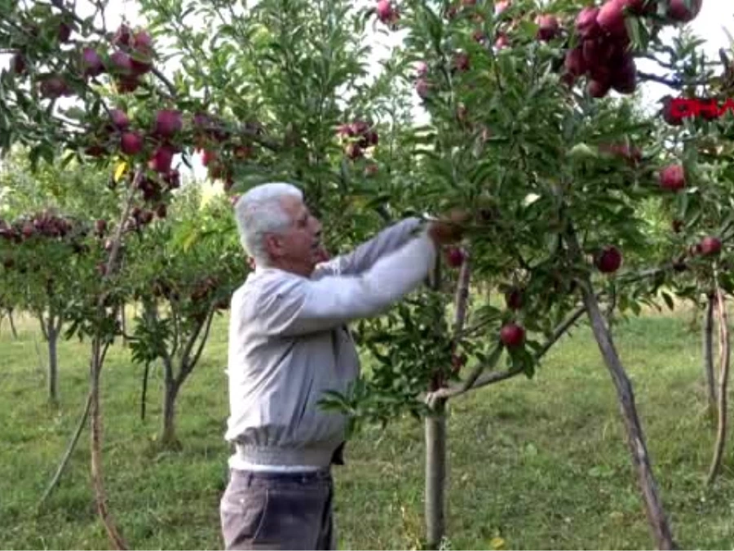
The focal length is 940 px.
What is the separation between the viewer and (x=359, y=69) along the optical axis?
2510mm

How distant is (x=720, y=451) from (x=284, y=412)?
12.9 ft

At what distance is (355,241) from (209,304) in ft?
10.3

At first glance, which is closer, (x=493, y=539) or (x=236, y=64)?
(x=236, y=64)

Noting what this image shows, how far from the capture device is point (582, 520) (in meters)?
4.93

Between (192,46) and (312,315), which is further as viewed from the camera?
(192,46)

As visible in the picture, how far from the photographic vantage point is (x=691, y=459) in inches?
239

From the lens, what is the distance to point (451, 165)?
5.54 feet

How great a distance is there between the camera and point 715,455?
214 inches

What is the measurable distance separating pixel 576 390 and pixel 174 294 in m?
4.34

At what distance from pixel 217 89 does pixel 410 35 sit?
0.63 metres

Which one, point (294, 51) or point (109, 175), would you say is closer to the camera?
point (294, 51)

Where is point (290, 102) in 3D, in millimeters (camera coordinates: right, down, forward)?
(-186, -422, 2305)

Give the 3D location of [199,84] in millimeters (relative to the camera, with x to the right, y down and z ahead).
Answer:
(-467, -532, 2637)

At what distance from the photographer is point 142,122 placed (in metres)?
2.16

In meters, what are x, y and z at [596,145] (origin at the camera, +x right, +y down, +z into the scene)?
(0.39, -0.22, 1.61)

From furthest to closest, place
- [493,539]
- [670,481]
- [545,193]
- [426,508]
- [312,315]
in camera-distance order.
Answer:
1. [670,481]
2. [493,539]
3. [426,508]
4. [312,315]
5. [545,193]

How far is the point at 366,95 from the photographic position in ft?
10.00

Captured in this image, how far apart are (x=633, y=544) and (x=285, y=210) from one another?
314cm

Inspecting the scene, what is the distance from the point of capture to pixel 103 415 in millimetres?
8678

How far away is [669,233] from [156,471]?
168 inches

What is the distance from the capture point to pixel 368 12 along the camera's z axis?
2879 mm

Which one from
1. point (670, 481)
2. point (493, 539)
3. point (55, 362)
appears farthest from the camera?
point (55, 362)
